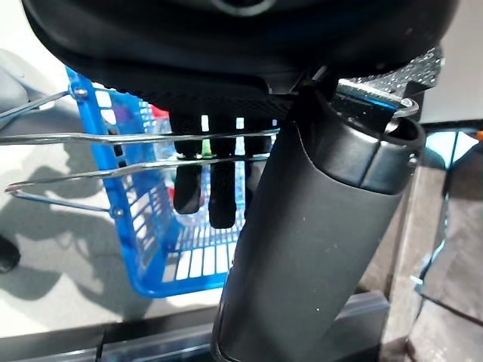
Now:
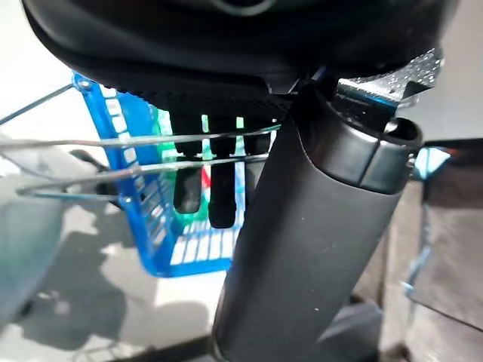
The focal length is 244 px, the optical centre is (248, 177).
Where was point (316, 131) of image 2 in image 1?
on the gripper
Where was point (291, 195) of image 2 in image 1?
on the gripper
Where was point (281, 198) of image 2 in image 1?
on the gripper
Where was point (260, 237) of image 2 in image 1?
on the gripper
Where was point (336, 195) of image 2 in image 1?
on the gripper
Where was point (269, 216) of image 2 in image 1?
on the gripper
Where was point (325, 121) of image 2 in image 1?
on the gripper
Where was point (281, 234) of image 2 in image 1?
on the gripper
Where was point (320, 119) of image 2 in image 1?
on the gripper
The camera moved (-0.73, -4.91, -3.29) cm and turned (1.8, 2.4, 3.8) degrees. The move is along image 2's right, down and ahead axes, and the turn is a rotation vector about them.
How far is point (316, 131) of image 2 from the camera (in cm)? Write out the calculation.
In image 1: it moves with the camera, so can't triangulate
Depth by eye ≈ 6.7 cm
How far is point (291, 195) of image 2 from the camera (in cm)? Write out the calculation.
In image 1: it moves with the camera, so can't triangulate
Depth by eye ≈ 7.4 cm
